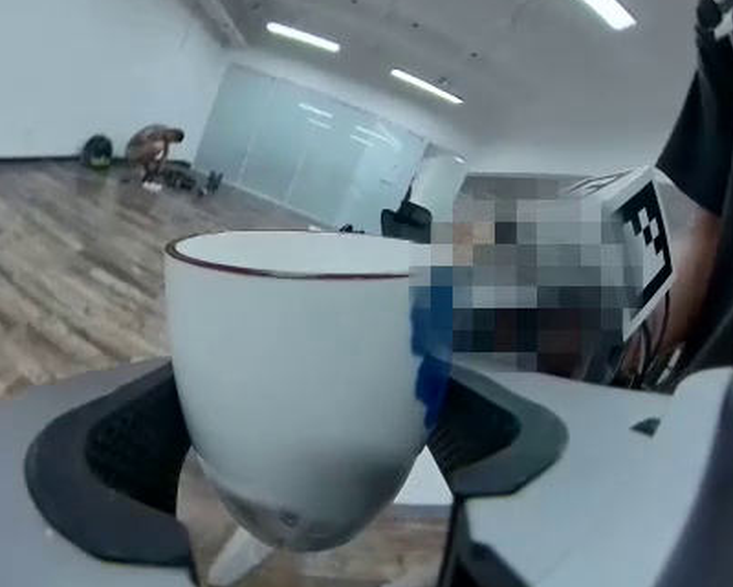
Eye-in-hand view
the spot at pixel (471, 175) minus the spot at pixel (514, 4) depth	302 cm.
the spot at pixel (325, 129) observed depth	454 cm.
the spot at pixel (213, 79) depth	362 cm.
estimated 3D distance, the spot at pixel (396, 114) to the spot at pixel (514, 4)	289 cm.
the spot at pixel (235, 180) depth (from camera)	469 cm.
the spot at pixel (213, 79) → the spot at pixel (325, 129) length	245 cm.
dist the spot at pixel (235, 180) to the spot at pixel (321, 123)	207 cm.
